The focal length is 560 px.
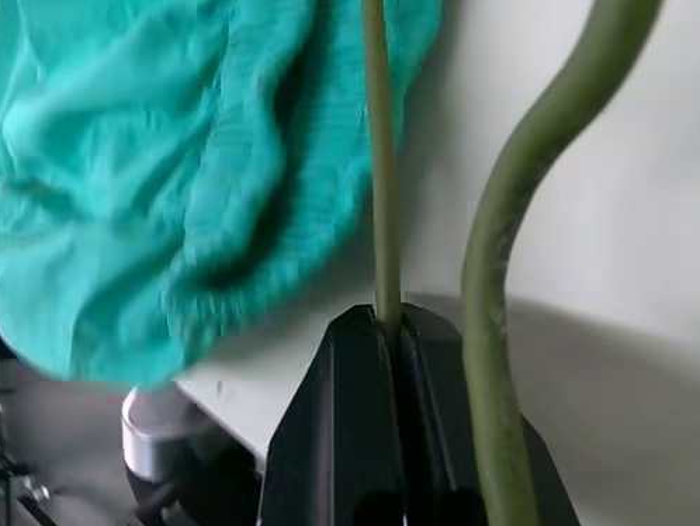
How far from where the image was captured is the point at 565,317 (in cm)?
8.8

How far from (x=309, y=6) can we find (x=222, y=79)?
0.075 ft

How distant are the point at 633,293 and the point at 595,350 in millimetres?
10

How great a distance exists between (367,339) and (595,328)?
0.04 m

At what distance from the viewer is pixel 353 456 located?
6.0cm

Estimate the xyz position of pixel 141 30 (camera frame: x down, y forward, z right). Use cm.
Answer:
(-5.4, 12.6, -4.8)

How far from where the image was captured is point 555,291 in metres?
0.09

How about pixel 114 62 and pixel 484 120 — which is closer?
pixel 484 120

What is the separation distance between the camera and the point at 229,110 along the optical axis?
106 millimetres

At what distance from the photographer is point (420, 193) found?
0.10 metres

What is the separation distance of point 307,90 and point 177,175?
35 mm

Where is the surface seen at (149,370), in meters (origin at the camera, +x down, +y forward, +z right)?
(0.024, 0.122, -0.045)

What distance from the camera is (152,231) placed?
0.12 m

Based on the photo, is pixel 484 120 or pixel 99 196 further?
pixel 99 196

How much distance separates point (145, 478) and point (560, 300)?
348 mm

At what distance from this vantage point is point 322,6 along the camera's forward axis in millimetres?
102

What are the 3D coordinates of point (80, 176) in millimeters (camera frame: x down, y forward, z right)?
(-23, 142, -71)

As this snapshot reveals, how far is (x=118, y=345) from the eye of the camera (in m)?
0.13

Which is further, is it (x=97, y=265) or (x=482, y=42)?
(x=97, y=265)

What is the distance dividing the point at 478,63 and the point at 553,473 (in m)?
0.06

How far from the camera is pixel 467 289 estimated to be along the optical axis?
0.191ft
